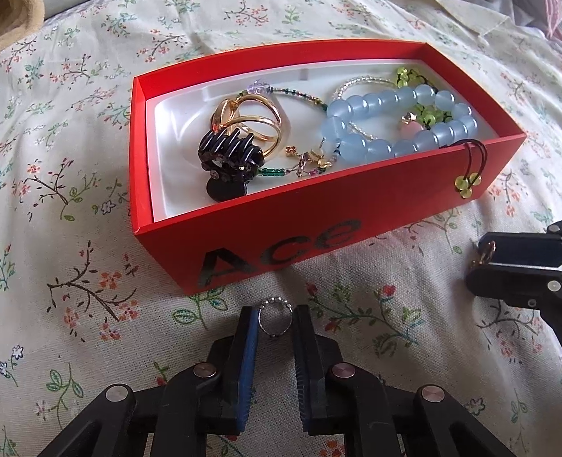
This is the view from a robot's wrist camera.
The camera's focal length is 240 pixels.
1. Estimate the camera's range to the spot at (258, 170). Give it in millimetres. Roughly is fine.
95 millimetres.
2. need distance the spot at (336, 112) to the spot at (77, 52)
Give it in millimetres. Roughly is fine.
334 millimetres.
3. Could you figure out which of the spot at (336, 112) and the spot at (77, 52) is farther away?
The spot at (77, 52).
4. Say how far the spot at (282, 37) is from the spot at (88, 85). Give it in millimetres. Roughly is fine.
217 millimetres.
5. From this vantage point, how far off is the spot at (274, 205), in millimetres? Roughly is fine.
82 millimetres.
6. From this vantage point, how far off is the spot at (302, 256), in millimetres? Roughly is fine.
123 millimetres.
